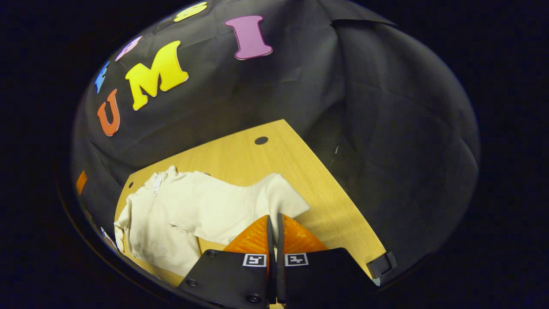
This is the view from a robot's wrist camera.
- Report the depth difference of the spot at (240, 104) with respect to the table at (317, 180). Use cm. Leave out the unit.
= 23.0
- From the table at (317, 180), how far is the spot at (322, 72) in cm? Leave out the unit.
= 56.7
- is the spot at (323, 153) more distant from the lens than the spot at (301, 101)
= yep
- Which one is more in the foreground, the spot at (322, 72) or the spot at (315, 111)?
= spot at (322, 72)
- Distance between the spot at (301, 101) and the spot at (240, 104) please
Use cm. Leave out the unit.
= 29.4
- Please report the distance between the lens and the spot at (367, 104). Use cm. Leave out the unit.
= 45.8
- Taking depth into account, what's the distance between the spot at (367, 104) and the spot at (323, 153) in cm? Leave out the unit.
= 47.8
